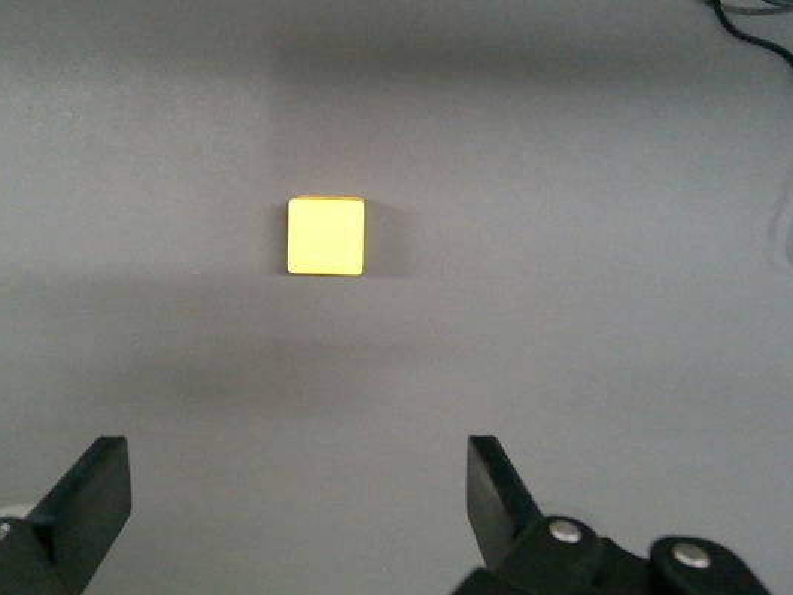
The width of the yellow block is 5 cm.
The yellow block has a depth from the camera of 38 cm.
